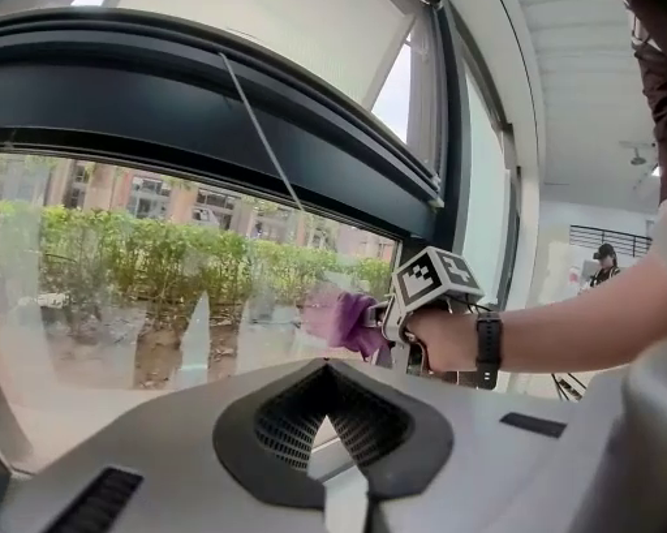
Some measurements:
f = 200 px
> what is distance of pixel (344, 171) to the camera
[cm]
approximately 21.6 cm
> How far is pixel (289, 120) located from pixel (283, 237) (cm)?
approximately 16.4 cm
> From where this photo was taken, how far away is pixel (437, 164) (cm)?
approximately 33.9 cm
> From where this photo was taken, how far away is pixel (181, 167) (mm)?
approximately 156 mm
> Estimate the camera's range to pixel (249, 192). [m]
approximately 0.211 m
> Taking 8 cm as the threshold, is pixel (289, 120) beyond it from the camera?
yes
